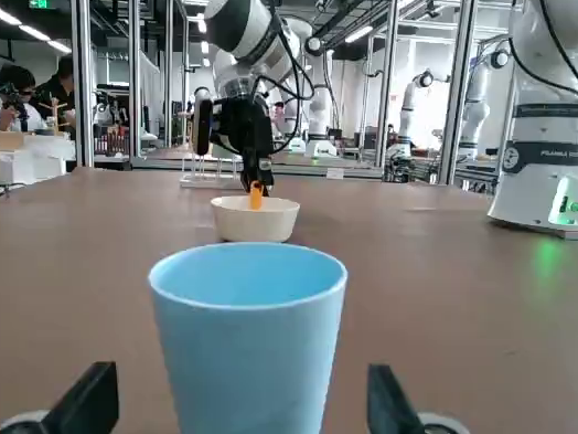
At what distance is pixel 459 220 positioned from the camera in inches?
31.61

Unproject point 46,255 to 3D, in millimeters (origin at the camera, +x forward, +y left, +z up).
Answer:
(445, 261, -41)

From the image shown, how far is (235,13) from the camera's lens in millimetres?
725

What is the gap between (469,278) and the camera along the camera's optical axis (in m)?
0.46

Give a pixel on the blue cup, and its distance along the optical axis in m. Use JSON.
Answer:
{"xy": [249, 367], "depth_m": 0.144}

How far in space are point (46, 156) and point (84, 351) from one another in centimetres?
102.6

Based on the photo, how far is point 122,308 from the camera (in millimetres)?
326

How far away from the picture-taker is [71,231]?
551mm

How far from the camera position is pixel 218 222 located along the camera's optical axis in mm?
553

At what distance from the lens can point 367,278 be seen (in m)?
0.44

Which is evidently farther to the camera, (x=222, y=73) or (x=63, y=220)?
(x=222, y=73)

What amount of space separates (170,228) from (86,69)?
2.902 feet

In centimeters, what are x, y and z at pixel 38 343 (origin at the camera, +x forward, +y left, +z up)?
(26.4, 16.2, -8.2)

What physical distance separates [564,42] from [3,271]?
80.9cm

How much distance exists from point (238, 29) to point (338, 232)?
0.39 m

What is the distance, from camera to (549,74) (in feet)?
2.33

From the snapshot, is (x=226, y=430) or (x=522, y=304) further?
(x=522, y=304)
